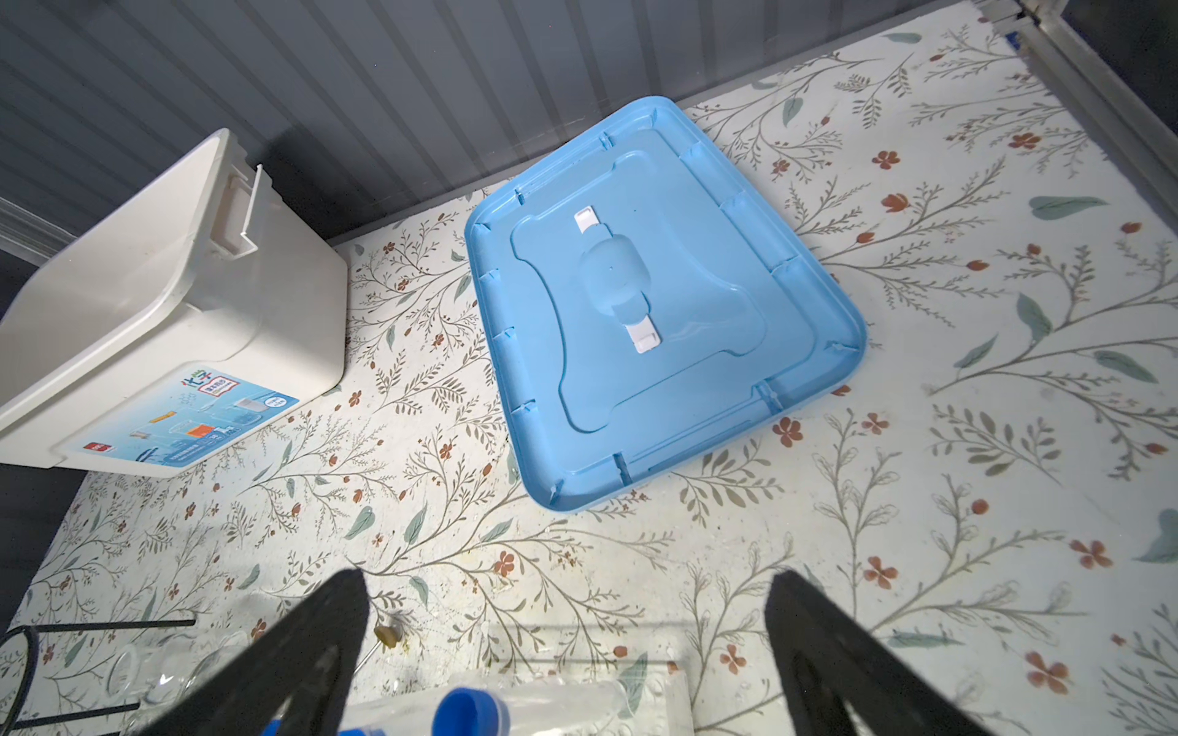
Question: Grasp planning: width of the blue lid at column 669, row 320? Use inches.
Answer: 9.9 inches

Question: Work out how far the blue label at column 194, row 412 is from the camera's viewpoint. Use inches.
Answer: 15.9 inches

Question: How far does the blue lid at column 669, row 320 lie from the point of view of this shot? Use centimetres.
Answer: 31.6 centimetres

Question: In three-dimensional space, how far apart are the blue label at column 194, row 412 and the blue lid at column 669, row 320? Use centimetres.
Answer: 45.6 centimetres

